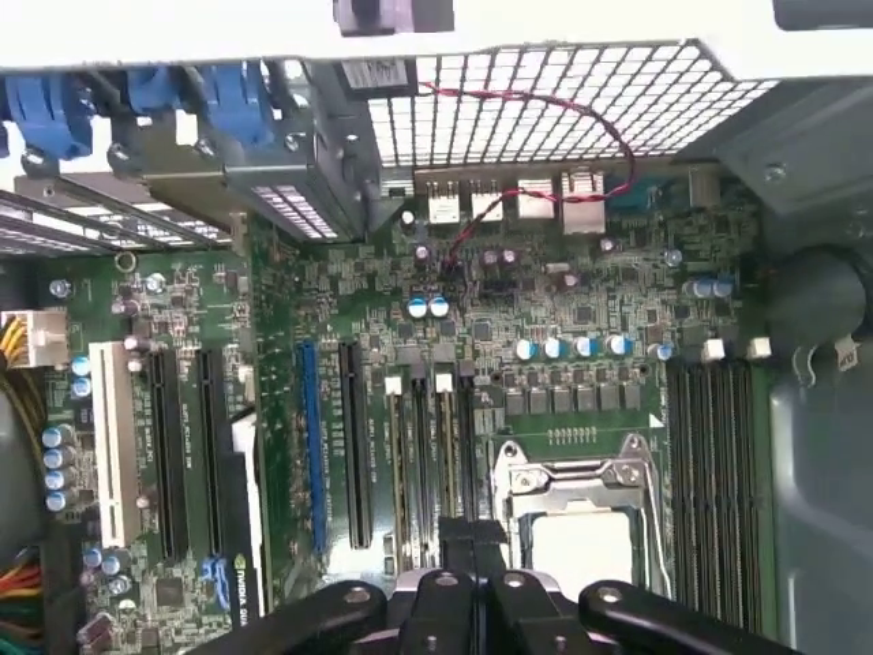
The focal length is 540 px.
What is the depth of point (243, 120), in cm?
11.7
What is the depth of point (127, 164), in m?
0.13
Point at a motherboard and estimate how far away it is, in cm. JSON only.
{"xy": [274, 410], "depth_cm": 18.1}
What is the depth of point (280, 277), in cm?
19.4
